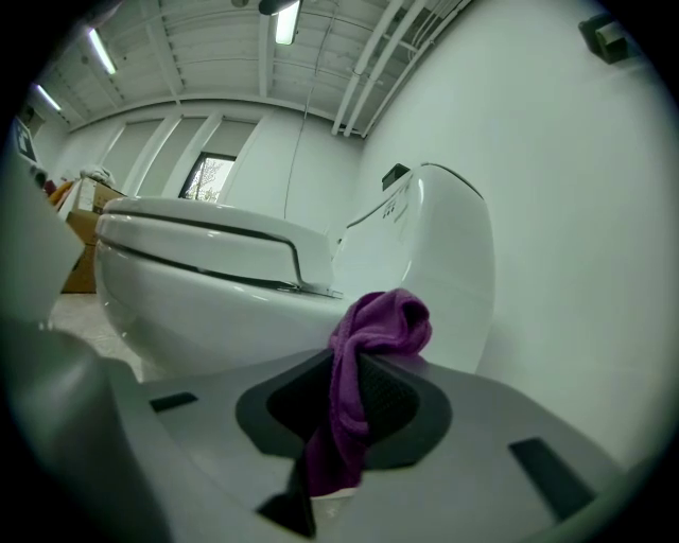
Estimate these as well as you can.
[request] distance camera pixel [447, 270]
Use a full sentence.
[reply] Seen from the camera, pixel [447, 270] lies at a depth of 0.154 m.
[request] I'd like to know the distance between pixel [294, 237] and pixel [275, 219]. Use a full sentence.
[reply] The actual distance between pixel [294, 237] and pixel [275, 219] is close to 0.026 m.
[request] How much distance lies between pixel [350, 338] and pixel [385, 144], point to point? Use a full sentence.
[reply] Pixel [385, 144] lies at a distance from pixel [350, 338] of about 1.671 m.
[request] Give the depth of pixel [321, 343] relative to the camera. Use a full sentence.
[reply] Relative to the camera, pixel [321, 343] sits at a depth of 0.121 m.
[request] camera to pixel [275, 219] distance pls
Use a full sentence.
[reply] The z-distance from the camera to pixel [275, 219] is 0.144 m.
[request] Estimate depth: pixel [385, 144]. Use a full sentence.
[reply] The picture puts pixel [385, 144] at a depth of 1.215 m.
